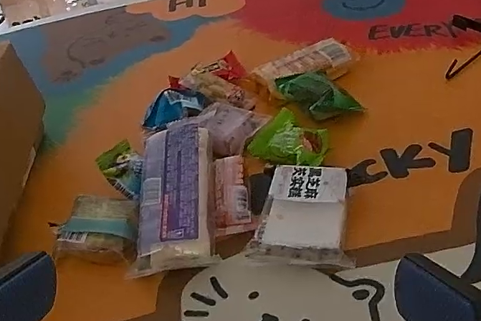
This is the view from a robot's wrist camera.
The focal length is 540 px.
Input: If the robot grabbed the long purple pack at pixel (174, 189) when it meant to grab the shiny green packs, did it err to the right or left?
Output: left
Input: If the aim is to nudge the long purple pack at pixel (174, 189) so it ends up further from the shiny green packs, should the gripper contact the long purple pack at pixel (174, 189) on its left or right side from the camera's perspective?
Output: right
